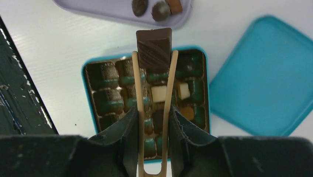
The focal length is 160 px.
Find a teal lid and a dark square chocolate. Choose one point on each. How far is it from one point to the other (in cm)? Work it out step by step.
Teal lid: pixel (262, 77), depth: about 28.4 cm
Dark square chocolate: pixel (154, 49), depth: about 11.1 cm
Gap in the image plane: about 19.2 cm
Depth gap = 28.4 - 11.1 = 17.3 cm
Straight-line distance = sqrt(gap in the image plane^2 + depth gap^2) = sqrt(19.2^2 + 17.3^2) = 25.8 cm
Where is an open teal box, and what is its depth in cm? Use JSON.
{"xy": [86, 92], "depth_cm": 23.2}
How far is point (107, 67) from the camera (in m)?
0.238
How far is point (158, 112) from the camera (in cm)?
26.5
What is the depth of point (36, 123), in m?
0.311
